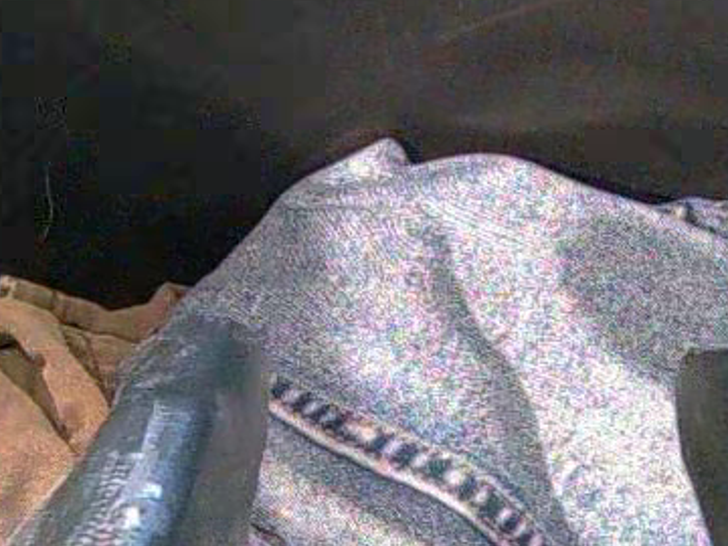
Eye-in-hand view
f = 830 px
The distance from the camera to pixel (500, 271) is 23.3 cm.
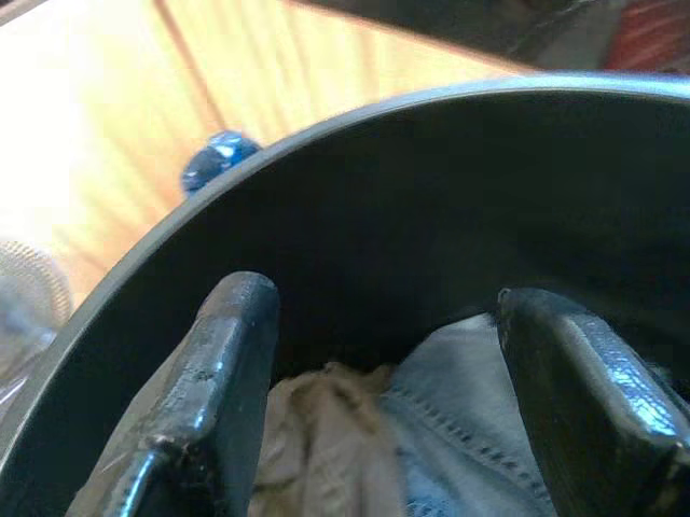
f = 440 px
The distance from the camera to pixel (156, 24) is 85.0 cm.
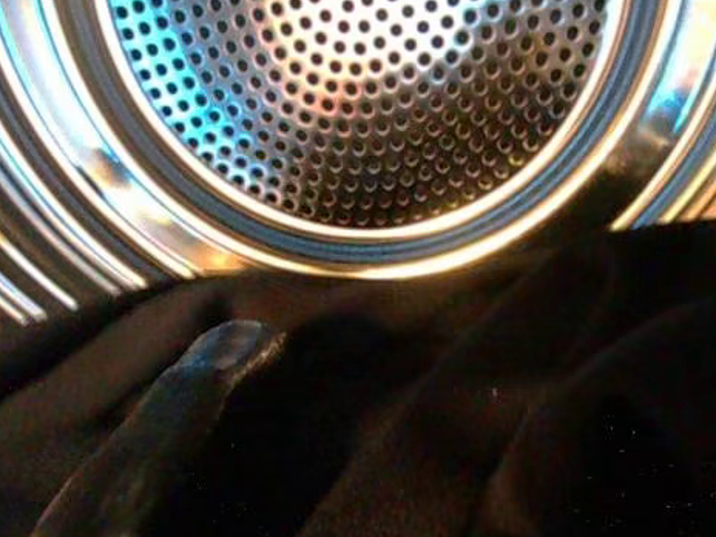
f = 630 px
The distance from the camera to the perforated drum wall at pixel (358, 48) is 40.8 cm.
